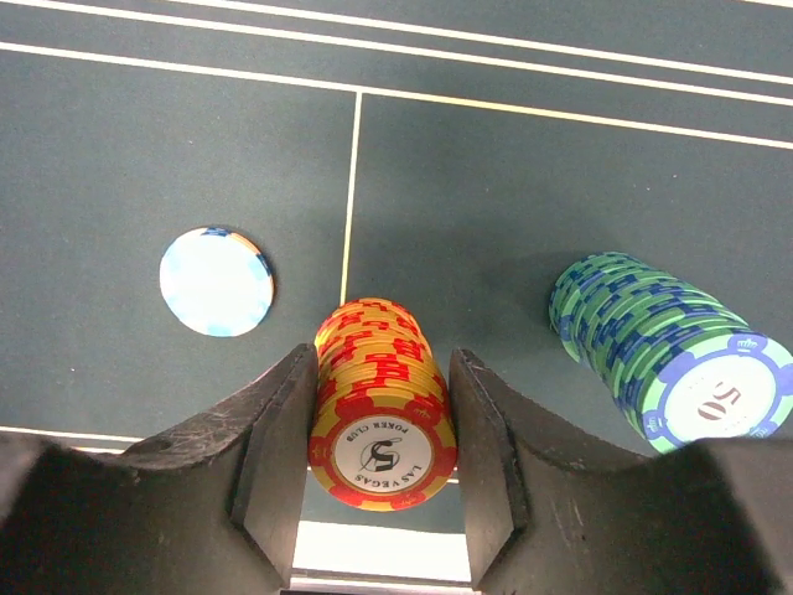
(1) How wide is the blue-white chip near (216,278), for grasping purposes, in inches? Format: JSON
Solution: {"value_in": 1.6}
